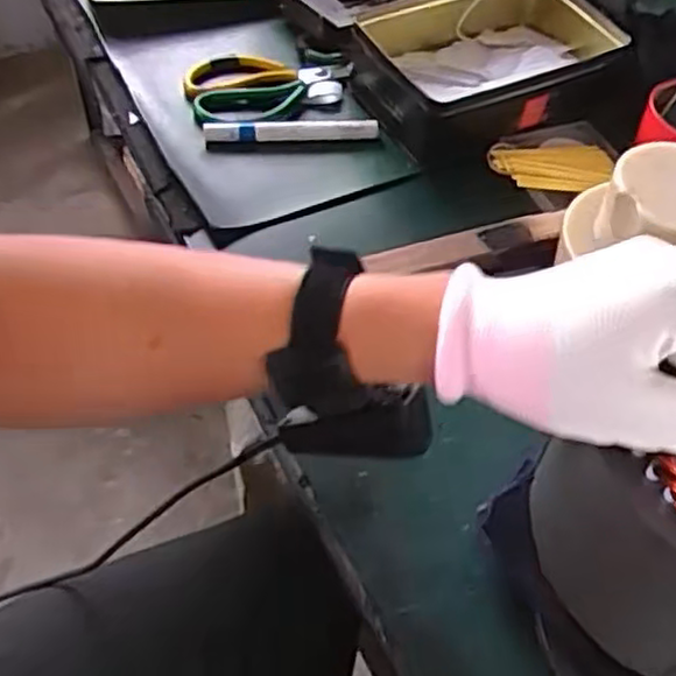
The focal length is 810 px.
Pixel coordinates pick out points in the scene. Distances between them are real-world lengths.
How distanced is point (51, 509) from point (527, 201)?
97.0 centimetres

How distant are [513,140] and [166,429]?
2.873 feet

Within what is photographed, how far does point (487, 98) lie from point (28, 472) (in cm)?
102.7

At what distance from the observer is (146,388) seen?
14.61 inches

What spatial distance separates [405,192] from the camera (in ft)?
2.119

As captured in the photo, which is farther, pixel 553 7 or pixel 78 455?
pixel 78 455

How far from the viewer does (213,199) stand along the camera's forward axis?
0.618m

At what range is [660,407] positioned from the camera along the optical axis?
284 mm

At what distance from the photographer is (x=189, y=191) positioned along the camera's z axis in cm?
61.8

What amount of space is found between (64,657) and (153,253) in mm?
287

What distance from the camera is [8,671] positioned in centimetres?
52.8

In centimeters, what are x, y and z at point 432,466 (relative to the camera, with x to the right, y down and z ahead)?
(5.8, 7.6, 49.3)

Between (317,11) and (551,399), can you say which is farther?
(317,11)

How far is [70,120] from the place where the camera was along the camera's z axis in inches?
68.38

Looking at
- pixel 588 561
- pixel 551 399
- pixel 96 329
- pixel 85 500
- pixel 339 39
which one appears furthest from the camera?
pixel 85 500

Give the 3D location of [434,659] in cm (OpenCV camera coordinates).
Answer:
(5.0, 16.2, 43.2)

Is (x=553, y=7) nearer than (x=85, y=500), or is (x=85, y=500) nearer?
(x=553, y=7)

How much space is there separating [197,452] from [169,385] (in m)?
1.002

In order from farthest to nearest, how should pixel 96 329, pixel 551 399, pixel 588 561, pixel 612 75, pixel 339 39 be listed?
pixel 339 39 → pixel 612 75 → pixel 588 561 → pixel 96 329 → pixel 551 399

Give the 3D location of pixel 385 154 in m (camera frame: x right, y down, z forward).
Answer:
(0.040, -0.155, 0.665)

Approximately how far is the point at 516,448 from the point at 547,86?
1.072 feet

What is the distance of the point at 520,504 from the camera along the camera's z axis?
1.457 feet

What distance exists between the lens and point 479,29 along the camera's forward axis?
76.5cm
